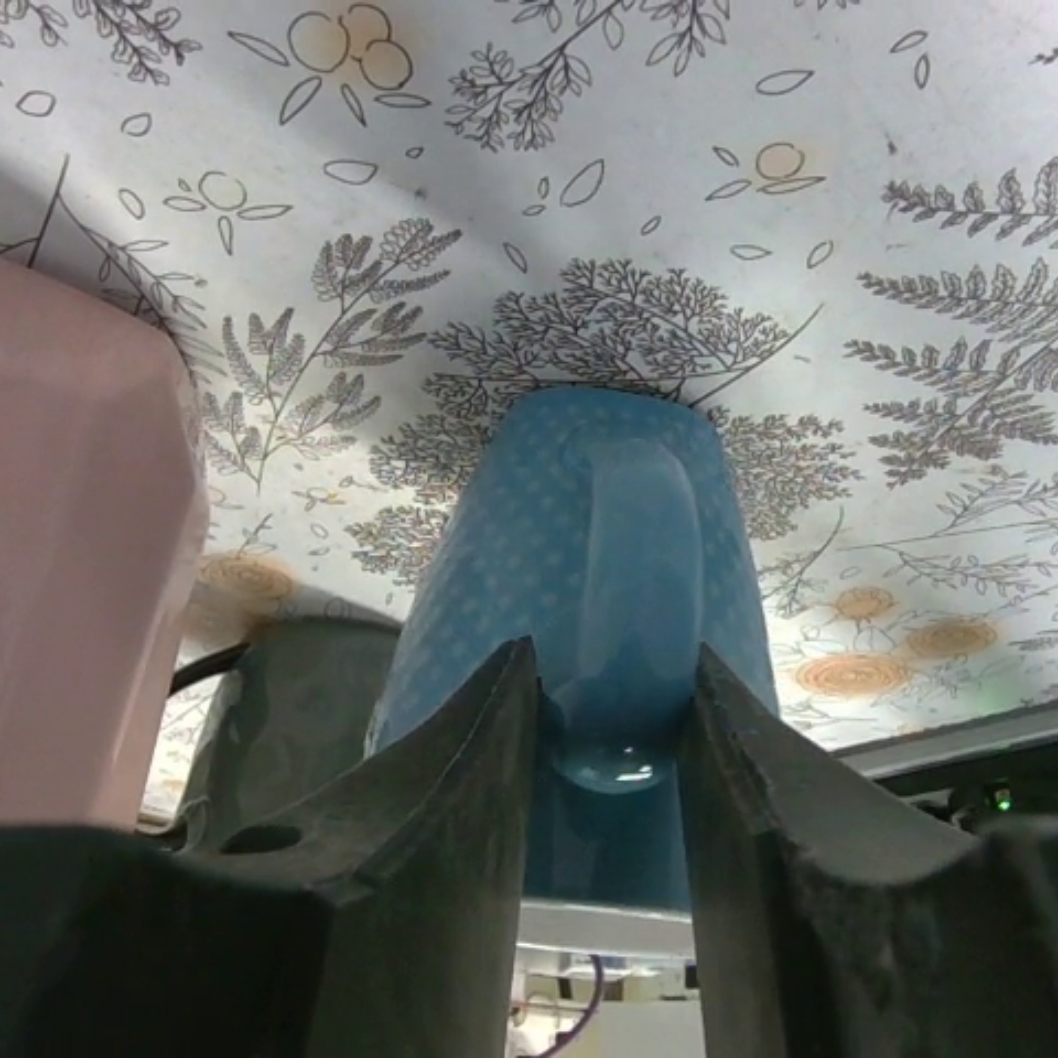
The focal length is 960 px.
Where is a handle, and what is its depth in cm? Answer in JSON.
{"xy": [622, 695], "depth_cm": 13.2}
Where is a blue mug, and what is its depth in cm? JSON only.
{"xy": [609, 611], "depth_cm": 13.6}
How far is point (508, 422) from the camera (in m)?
0.20
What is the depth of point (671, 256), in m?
0.17
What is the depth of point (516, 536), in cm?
17.2
